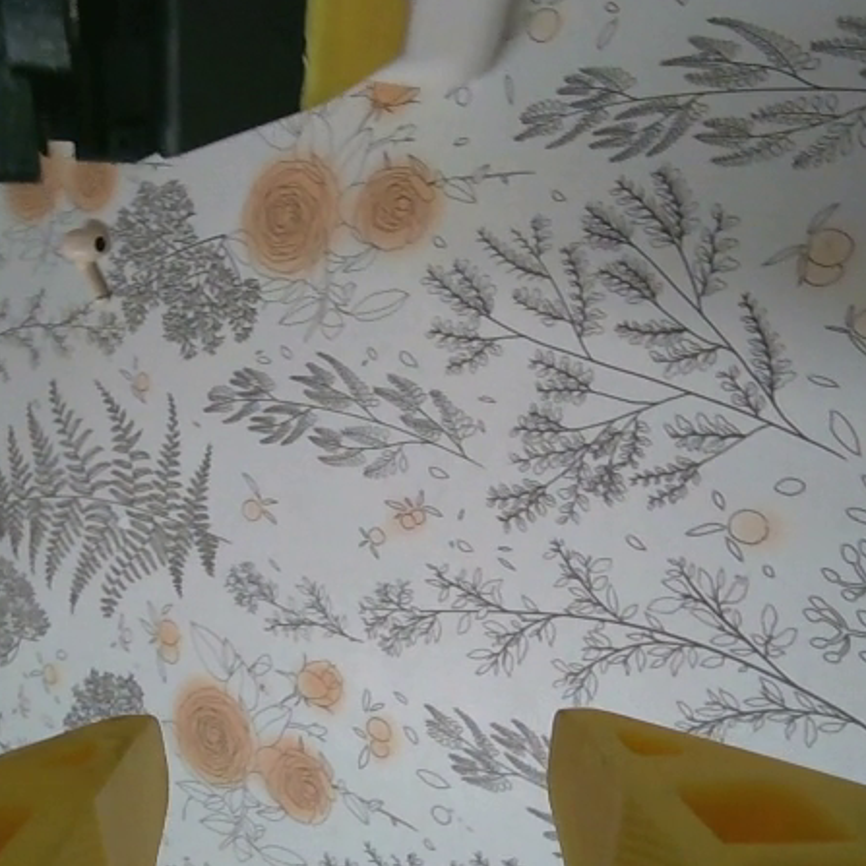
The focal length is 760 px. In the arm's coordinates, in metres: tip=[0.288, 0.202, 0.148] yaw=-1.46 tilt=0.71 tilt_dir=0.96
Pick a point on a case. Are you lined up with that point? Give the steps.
Case: at (450, 26)
Where the gripper would land if it went straight down: (620, 587)
Gap right in the image ~ -0.035 m
Gap up in the image ~ 0.154 m
Image right, in the arm's axes = (cos(yaw), sin(yaw)) = (cos(-1.46), sin(-1.46)) = (0.111, -0.994)
Image up, in the arm's axes = (-sin(yaw), cos(yaw)) = (0.994, 0.111)
Move = gap right * image right + gap up * image up = -0.035 * (0.111, -0.994) + 0.154 * (0.994, 0.111) = (0.149, 0.052) m
Target = tip + move = (0.288, 0.202) + (0.149, 0.052) = (0.437, 0.254) m
Length of the move = sqrt(0.149**2 + 0.052**2) = 0.158 m
Lined up (within 0.02 m)? 0.158 >= 0.02, so no
